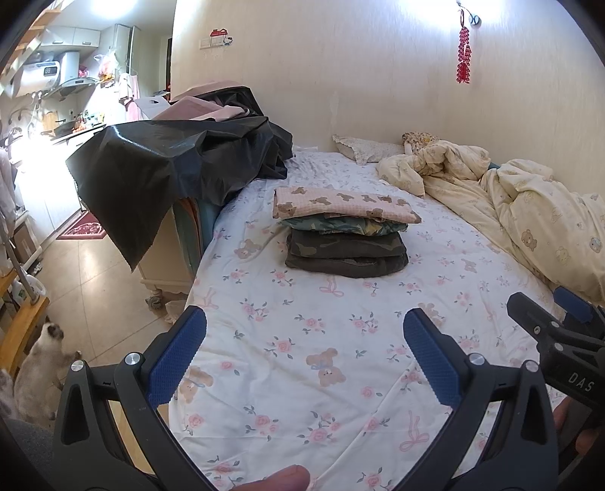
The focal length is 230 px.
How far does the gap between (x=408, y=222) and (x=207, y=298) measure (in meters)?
0.46

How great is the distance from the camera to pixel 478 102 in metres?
1.03

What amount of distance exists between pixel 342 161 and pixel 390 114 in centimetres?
62.6

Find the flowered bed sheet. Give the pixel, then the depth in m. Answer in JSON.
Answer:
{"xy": [303, 340], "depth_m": 0.351}

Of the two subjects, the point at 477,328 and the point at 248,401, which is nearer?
the point at 248,401

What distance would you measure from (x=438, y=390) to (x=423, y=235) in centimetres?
65.9

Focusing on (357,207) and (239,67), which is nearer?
(357,207)

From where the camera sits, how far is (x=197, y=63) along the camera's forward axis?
110.0 centimetres

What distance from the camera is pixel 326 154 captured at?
1443 mm

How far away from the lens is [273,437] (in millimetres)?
209

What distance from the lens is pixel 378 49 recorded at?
1149 mm

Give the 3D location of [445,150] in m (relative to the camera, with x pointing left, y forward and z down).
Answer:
(-0.658, 0.879, -0.432)

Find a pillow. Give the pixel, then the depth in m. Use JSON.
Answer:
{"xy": [363, 149], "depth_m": 1.350}

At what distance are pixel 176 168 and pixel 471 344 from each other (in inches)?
26.07

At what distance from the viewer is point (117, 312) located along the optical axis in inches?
32.51

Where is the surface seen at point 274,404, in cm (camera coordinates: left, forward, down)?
(4.0, 25.5, 21.7)

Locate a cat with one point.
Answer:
(38,363)

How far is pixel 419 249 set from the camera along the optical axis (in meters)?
0.59

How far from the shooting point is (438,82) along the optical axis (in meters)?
1.25

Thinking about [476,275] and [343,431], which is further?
[476,275]
